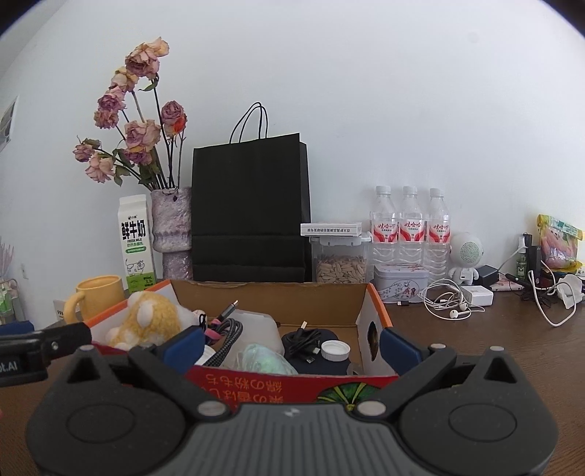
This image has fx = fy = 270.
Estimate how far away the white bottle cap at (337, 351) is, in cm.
27.9
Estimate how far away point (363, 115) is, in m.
0.556
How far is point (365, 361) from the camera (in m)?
0.298
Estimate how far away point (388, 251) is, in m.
0.561
